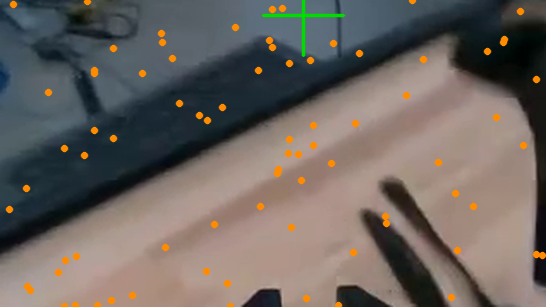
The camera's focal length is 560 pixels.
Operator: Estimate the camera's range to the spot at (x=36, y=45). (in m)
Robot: 2.17 meters.
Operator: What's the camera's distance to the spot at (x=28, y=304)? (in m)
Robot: 0.31 meters.
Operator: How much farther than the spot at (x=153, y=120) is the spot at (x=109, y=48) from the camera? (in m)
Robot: 1.35 meters.
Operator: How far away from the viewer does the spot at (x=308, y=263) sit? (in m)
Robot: 0.34 meters.
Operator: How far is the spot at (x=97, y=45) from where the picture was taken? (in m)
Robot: 2.20 meters.
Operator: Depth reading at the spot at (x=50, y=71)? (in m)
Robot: 2.05 meters.
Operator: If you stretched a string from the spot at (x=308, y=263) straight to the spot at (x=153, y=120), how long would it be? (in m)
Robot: 0.54 meters.
